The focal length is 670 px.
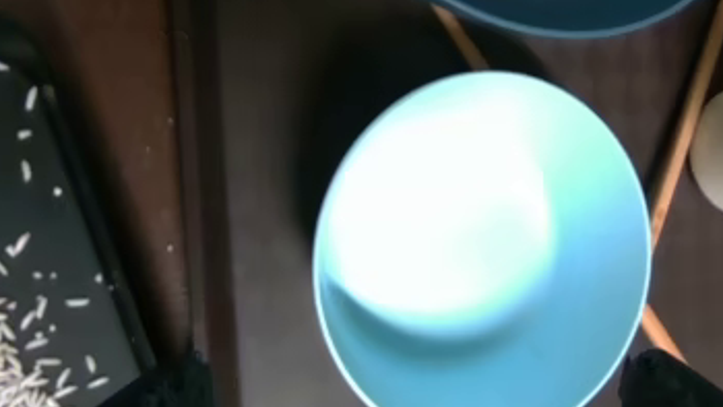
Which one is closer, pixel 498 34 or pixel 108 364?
pixel 108 364

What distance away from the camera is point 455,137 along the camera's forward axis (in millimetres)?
241

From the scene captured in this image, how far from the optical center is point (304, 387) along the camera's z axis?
24.7cm

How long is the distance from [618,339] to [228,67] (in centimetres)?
16.3

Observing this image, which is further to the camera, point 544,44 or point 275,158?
point 544,44

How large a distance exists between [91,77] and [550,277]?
0.177 meters

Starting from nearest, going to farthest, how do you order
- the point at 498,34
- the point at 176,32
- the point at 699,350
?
the point at 176,32, the point at 498,34, the point at 699,350

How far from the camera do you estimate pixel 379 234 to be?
24.2cm

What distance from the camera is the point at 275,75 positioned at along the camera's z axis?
0.778 ft

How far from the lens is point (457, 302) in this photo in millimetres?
255

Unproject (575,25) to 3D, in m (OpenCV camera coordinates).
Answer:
(0.072, -0.060, 0.218)

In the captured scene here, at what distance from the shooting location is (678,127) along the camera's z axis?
281mm

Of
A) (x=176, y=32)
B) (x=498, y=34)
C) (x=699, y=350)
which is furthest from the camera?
(x=699, y=350)

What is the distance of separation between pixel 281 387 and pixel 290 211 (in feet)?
0.202

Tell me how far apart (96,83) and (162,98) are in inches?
0.82

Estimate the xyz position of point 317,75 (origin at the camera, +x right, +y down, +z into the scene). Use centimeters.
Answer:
(-1.6, -4.6, 24.1)

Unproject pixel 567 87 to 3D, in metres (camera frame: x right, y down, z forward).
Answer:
(0.085, -0.048, 0.269)

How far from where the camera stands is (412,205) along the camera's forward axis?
245 millimetres

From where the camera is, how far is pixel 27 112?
217 millimetres

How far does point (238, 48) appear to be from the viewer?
0.764 ft

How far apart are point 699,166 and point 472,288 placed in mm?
119
